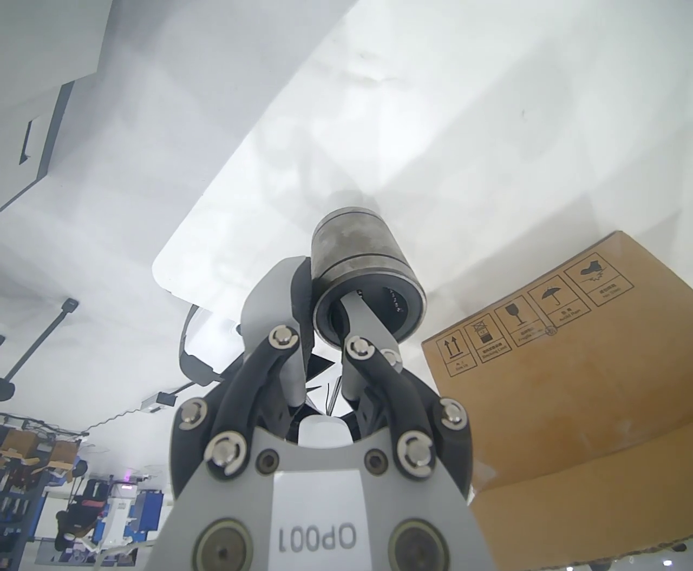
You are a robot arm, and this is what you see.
Give me the depth of the table near (433, 135).
about 15.5 cm
Is the separation between the cylinder near (365, 264) and the camera under 9 cm? True or false?
false
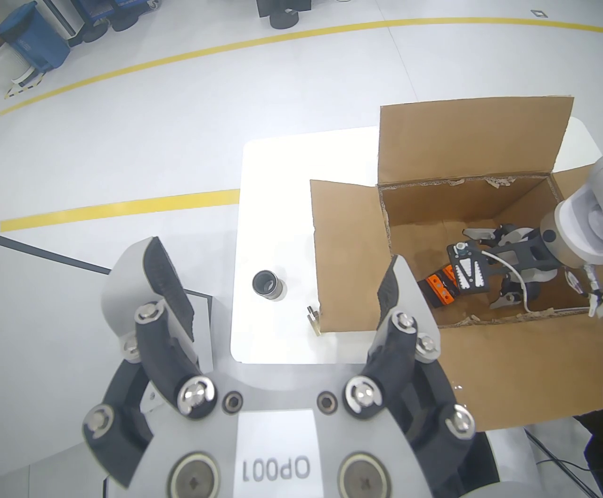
Give me the depth of the vise near (440, 290).
about 41.0 cm
Is the separation between the black cylinder near (268, 284) and the camera under 20 cm? True or false?
false
